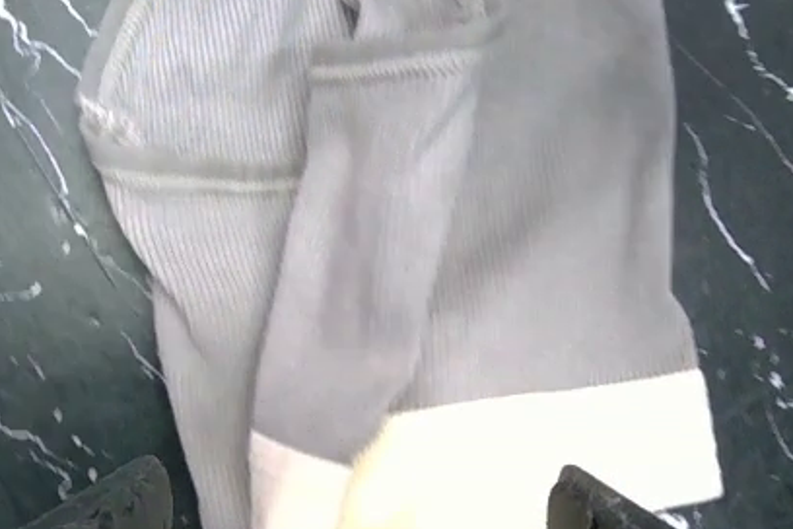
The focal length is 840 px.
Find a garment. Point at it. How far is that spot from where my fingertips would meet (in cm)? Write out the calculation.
Where the fingertips would meet: at (356, 480), depth: about 14.9 cm
Garment: at (381, 109), depth: about 21.2 cm
Forward = object depth - fingertip depth = 21.2 - 14.9 = 6.3 cm
Right of the fingertips: about 0.5 cm
Down from the fingertips: about -8.6 cm
Straight-line distance = sqrt(forward^2 + right^2 + down^2) = sqrt(6.3^2 + 0.5^2 + (-8.6)^2) = 10.7 cm
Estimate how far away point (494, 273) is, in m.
0.224
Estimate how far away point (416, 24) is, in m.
0.213
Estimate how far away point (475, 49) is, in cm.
21.6
